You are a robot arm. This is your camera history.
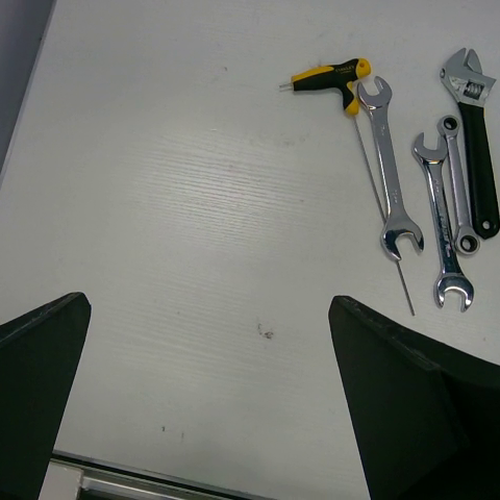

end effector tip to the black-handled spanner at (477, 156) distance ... 0.356 m
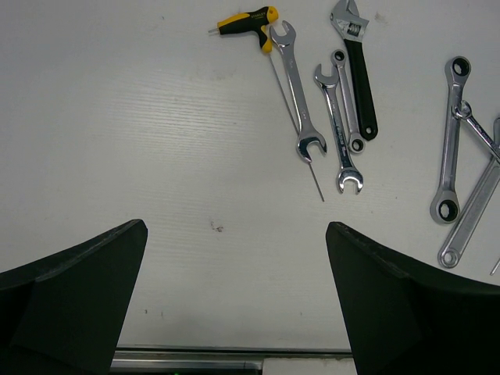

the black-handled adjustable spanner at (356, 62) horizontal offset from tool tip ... 0.145 m to the right
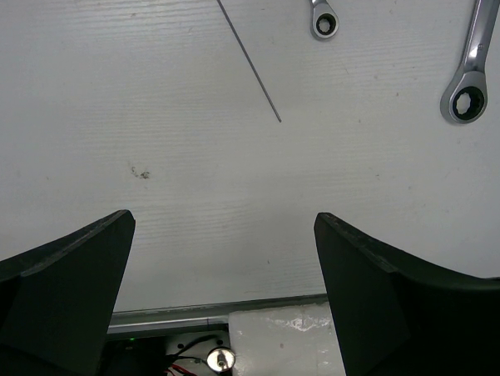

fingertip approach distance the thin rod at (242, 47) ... 0.172 m
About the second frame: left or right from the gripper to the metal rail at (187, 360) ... left
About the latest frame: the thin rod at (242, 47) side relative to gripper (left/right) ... right
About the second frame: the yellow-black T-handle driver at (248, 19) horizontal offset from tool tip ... 0.006 m to the right
